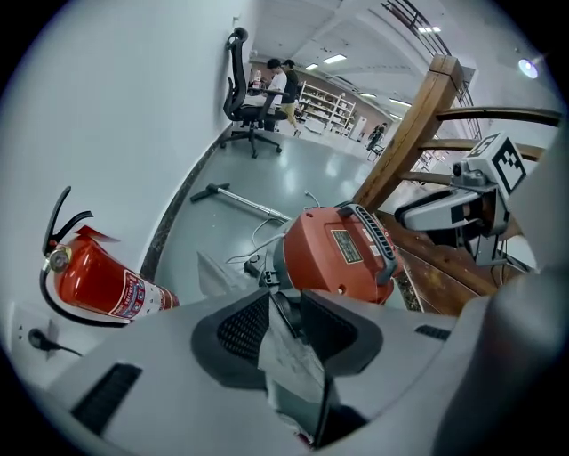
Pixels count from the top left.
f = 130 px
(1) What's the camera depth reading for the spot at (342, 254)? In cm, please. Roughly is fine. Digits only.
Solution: 19
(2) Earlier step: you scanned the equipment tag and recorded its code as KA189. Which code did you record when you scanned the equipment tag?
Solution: The code I recorded from the equipment tag was KA189.
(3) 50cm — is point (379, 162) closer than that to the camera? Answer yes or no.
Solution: no
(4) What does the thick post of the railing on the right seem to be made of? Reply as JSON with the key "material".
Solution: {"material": "wood"}
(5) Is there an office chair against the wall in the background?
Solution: Yes, there is a dark office chair by the wall.
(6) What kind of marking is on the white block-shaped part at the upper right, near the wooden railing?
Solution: A black-and-white square marker pattern
